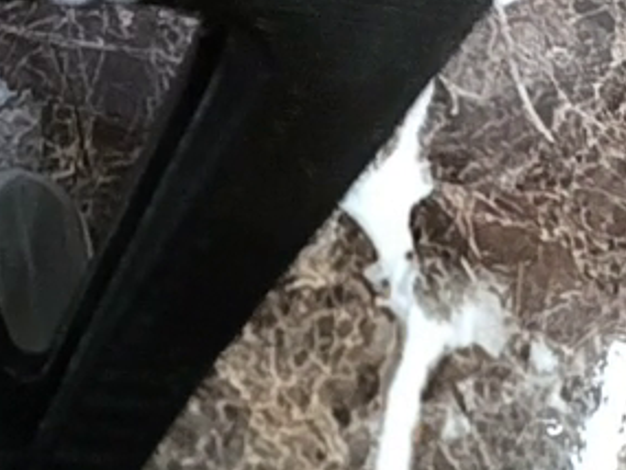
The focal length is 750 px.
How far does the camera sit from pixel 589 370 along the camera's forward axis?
0.394 ft

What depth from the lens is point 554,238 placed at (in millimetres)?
130

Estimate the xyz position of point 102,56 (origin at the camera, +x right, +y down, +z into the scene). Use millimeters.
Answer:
(-42, -37, 147)

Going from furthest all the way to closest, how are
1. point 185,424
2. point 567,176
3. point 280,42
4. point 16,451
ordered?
point 567,176 → point 185,424 → point 16,451 → point 280,42

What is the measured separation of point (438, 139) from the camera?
0.138m

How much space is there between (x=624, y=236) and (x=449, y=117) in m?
0.039

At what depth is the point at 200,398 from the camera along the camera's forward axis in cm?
11.7

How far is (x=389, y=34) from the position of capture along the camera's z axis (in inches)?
1.90

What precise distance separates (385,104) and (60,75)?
111mm

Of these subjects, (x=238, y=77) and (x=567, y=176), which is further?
(x=567, y=176)

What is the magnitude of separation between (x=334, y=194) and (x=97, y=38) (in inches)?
4.31

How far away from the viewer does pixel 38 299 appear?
0.104 m

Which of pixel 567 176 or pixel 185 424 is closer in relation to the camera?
pixel 185 424

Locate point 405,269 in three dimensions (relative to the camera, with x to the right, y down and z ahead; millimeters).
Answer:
(16, 6, 127)

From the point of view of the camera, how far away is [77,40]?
5.86 inches

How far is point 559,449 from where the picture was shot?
0.114 m

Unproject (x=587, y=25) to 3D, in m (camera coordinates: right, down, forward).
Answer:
(0.059, -0.045, 0.151)

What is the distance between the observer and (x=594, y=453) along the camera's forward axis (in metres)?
0.114

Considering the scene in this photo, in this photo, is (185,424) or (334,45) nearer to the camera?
(334,45)

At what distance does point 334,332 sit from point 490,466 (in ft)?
0.109

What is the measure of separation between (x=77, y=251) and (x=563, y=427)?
0.083m

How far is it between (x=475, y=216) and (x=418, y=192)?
0.011m

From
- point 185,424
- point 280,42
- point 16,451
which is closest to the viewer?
point 280,42
